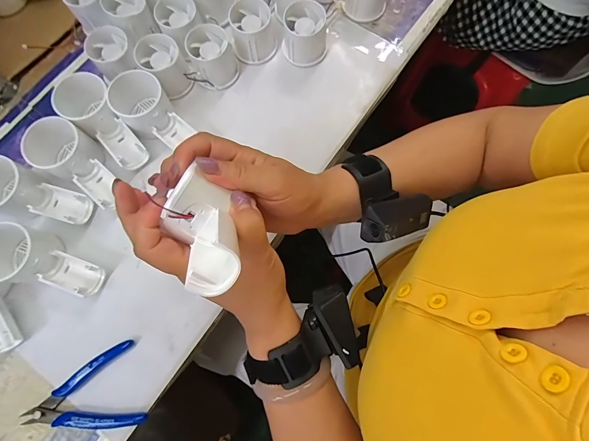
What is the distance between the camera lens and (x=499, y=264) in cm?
21.2

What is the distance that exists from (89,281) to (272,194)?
0.256 metres

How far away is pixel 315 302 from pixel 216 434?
0.639 m

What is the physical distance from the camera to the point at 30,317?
0.344 m

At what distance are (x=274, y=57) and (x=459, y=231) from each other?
32.2 centimetres

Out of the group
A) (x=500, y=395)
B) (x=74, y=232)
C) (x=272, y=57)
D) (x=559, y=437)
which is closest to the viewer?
(x=559, y=437)

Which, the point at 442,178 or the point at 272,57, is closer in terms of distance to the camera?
the point at 442,178

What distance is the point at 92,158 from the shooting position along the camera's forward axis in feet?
1.195

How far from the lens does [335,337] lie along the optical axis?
275mm

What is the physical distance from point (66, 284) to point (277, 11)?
424 mm

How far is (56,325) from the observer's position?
0.343 m

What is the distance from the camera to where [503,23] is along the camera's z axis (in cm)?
63.8

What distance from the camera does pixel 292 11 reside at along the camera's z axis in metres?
0.387

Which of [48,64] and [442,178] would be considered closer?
[442,178]

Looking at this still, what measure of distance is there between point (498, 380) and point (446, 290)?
0.227 ft

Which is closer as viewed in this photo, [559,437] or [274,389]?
[559,437]

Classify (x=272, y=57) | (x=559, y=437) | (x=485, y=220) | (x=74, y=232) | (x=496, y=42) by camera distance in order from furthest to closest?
(x=496, y=42) > (x=272, y=57) > (x=74, y=232) > (x=485, y=220) > (x=559, y=437)

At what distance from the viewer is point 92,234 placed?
375 mm

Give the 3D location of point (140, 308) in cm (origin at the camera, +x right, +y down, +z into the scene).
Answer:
(-17.2, 9.8, 35.5)

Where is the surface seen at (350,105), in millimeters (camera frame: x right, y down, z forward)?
(72, -149, 410)

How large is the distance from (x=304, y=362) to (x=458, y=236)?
157 mm

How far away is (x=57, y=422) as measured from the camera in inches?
12.44

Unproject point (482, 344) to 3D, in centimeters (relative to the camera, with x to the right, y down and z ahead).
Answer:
(11.3, 7.4, 19.0)
